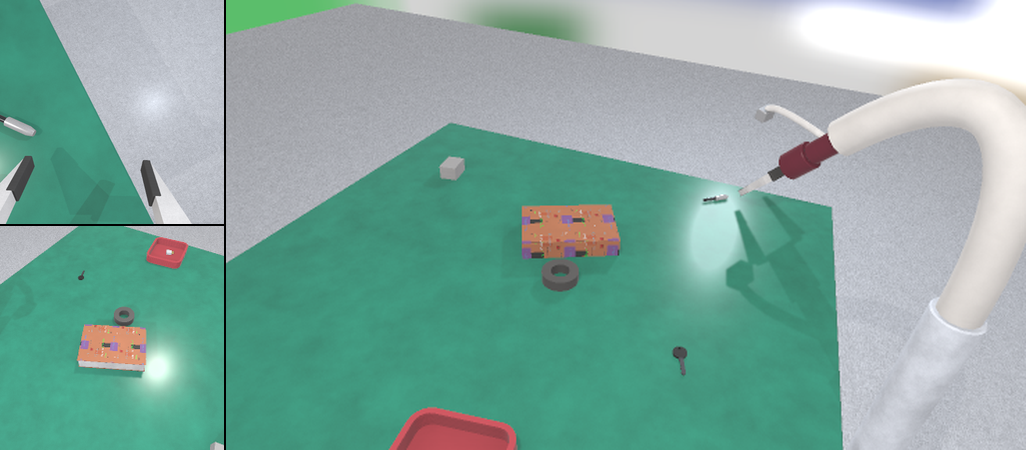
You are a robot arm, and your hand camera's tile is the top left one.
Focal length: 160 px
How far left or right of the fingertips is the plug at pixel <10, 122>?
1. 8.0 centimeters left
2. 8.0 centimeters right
1

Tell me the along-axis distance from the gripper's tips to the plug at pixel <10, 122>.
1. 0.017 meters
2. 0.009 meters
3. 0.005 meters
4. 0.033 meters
4

